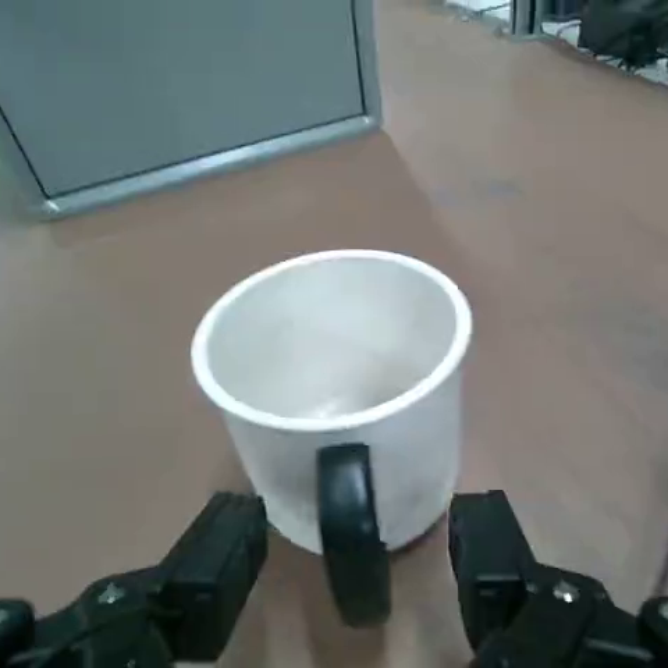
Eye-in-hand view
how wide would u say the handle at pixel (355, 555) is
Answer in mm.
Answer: 14
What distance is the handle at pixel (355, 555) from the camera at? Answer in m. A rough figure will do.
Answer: 0.13
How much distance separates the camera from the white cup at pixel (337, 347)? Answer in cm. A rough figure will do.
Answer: 22
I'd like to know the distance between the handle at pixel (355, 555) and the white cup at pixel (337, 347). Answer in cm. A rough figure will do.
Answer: 10
